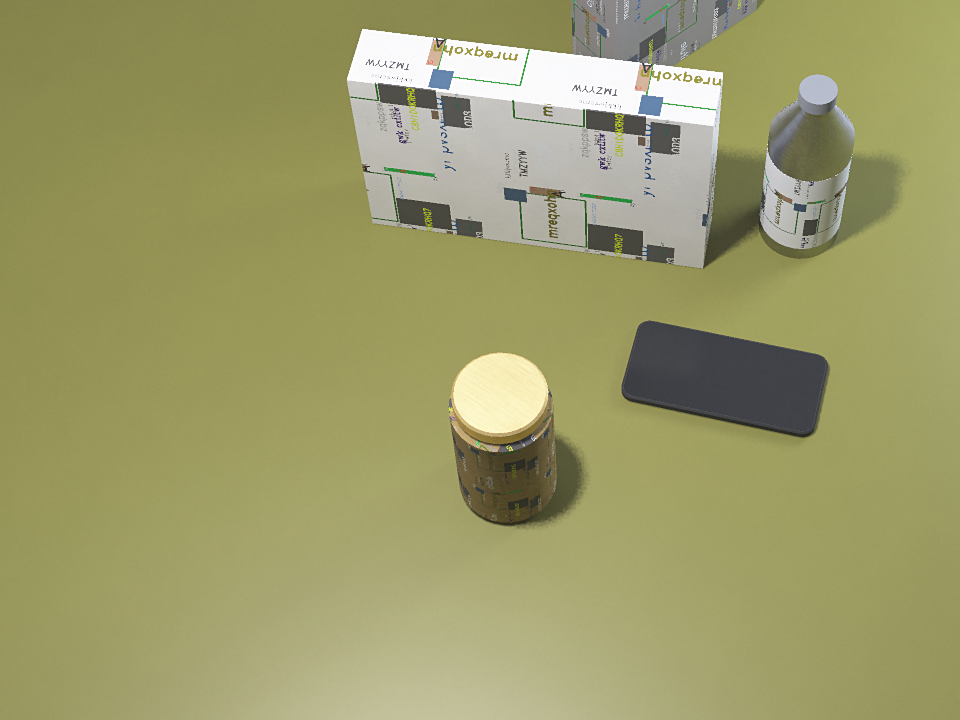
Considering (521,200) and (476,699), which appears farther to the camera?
(521,200)

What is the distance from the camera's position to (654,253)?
64.58 inches

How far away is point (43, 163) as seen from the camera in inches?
68.75

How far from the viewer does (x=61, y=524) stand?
1.55 m

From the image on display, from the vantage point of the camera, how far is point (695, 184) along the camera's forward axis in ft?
5.07

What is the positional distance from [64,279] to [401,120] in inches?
13.69

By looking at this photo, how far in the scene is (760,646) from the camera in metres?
1.46

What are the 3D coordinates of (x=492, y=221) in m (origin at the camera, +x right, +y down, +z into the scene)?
(0.011, -0.119, 1.649)

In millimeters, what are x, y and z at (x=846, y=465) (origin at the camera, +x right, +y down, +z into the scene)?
(294, 85, 1540)

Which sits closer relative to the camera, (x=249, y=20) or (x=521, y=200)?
(x=521, y=200)

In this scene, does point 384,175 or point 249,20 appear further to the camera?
point 249,20

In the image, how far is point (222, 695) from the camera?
4.818 feet

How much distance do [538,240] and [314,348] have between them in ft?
0.71

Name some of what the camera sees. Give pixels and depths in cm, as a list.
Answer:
- phone (725, 378): 157.8 cm
- jar (503, 437): 141.2 cm

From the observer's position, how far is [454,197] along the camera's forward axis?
1630 mm

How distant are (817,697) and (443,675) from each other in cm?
28.3

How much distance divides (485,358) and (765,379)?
0.27 m

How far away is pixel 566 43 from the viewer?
1784 mm
